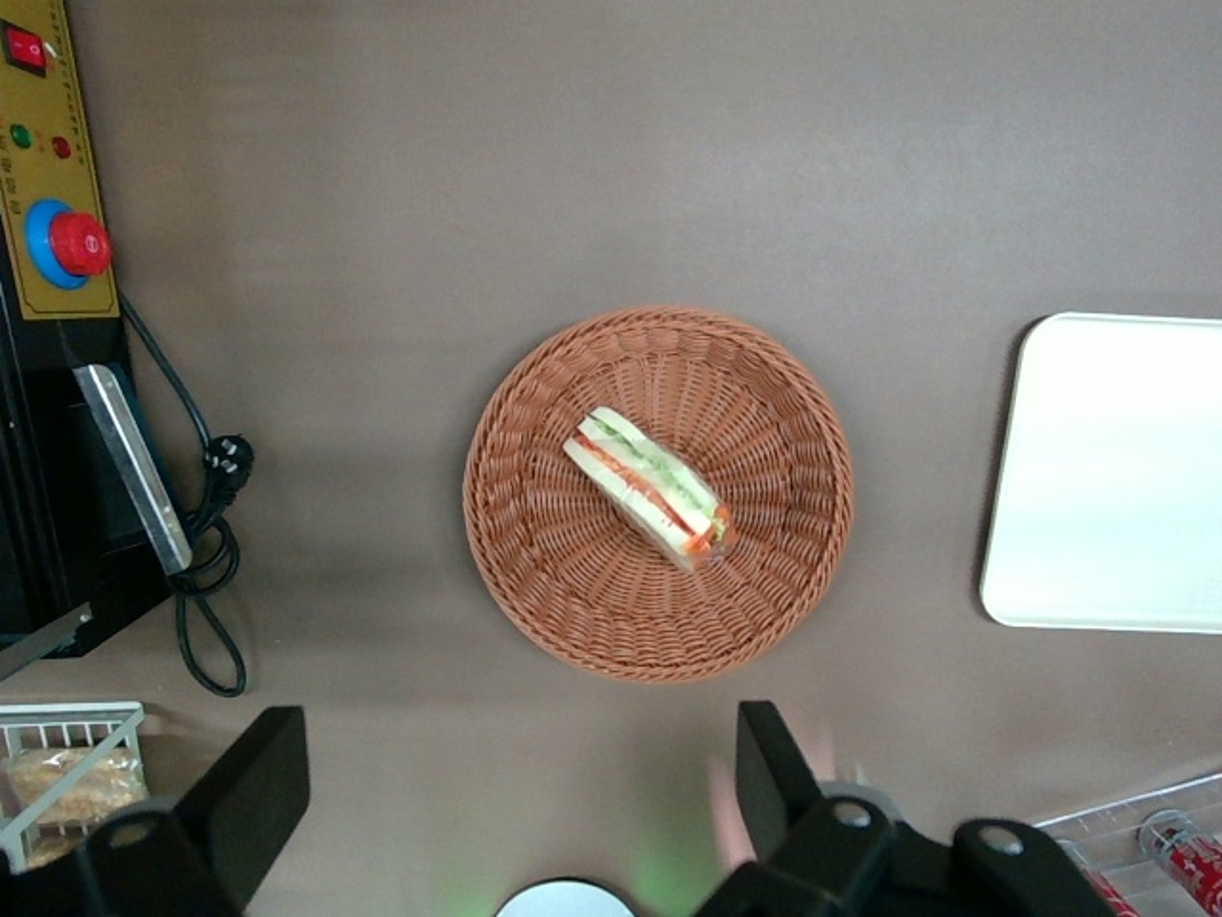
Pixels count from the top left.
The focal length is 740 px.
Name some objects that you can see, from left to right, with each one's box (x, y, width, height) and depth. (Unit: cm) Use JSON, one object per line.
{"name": "white plastic basket", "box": [0, 701, 145, 170], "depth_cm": 65.0}
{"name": "packaged bread", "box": [6, 747, 143, 78], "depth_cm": 64.2}
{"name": "brown wicker basket", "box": [464, 306, 389, 376], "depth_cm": 58.2}
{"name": "packaged bread", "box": [563, 407, 172, 164], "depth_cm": 50.9}
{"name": "white tray", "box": [981, 313, 241, 319], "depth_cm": 62.1}
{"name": "clear plastic bin", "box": [1037, 774, 185, 143], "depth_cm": 69.4}

